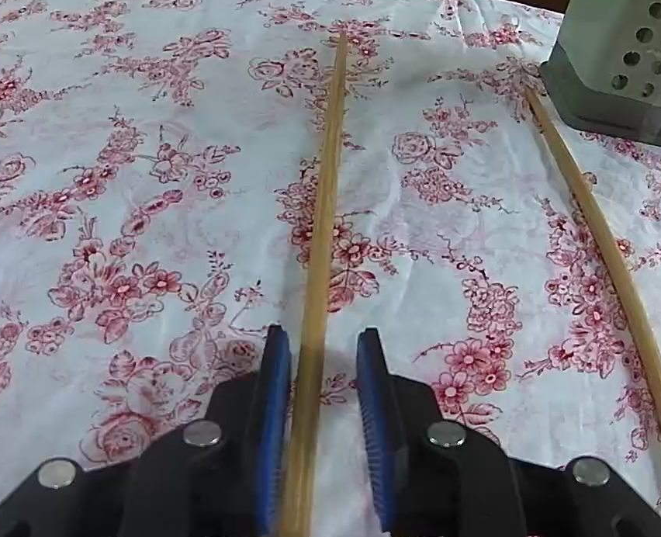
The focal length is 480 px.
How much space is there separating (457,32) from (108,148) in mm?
198

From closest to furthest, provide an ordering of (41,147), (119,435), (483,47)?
(119,435) < (41,147) < (483,47)

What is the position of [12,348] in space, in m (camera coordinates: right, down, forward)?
(-0.095, 0.026, 0.118)

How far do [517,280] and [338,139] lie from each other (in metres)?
0.09

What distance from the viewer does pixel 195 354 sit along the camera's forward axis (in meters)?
0.13

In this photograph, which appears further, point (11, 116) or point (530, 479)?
point (11, 116)

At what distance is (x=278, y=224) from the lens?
15.4 centimetres

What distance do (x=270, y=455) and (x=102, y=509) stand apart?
31mm

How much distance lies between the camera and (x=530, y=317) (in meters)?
0.14

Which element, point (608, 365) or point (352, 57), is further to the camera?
point (352, 57)

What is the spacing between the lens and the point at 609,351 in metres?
0.14

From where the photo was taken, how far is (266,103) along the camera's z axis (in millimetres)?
189

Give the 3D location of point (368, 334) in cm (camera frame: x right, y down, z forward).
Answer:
(1.0, 1.7, 12.1)

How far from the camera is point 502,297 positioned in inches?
5.72

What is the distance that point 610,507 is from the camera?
5.9cm

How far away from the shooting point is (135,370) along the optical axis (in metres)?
0.12

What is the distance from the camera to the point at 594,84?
18.5 centimetres

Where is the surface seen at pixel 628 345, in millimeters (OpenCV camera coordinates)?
(101, 28, 138)

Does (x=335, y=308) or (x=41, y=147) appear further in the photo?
(x=41, y=147)

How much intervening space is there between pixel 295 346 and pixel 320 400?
1.7 cm

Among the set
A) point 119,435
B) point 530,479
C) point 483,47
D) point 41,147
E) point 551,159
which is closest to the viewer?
point 530,479

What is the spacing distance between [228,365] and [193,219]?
0.174 feet

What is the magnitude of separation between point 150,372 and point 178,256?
39mm
